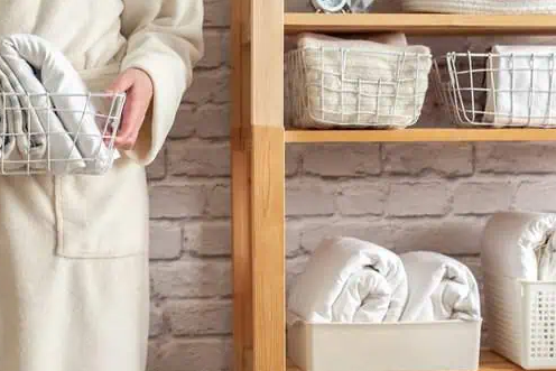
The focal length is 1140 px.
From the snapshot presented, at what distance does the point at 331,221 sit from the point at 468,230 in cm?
28

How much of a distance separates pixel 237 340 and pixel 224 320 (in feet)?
0.17

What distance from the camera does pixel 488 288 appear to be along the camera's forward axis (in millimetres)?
2183

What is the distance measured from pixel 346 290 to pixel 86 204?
464 millimetres

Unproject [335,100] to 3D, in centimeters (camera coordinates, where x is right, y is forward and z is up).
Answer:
(10, 193, 14)

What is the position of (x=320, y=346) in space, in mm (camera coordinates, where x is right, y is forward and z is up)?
(71, 1942, -274)

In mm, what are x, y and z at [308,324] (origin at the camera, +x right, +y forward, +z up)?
(52, 1947, -237)

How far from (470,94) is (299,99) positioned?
34 cm

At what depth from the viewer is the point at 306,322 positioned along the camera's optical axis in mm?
1956

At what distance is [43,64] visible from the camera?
1.70 metres

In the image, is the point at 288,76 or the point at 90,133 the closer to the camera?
the point at 90,133

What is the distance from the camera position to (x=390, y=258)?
1.97 m

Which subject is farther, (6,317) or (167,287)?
(167,287)

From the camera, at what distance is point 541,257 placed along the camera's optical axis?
2025mm

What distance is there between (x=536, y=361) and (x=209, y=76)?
817 mm

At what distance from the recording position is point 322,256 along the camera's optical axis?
6.74 feet

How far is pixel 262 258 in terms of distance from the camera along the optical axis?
75.9 inches

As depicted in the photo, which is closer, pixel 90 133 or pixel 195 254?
pixel 90 133

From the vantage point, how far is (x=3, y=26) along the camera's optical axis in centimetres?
185

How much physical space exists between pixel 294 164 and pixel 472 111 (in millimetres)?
408

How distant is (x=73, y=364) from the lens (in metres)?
1.90
